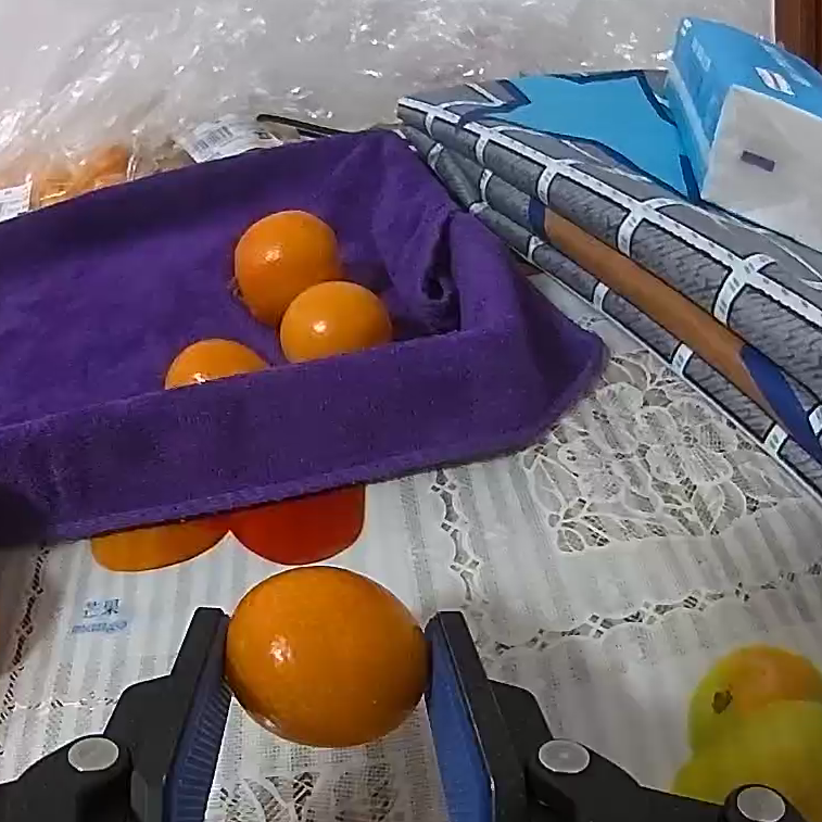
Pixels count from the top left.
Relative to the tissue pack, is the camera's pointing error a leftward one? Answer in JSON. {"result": "yes"}
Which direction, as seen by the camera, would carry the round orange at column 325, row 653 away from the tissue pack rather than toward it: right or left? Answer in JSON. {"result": "left"}
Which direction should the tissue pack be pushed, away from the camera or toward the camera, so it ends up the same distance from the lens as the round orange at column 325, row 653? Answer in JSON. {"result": "toward the camera"}
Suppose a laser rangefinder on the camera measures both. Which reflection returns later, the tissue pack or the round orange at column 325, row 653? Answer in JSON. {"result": "the tissue pack"}
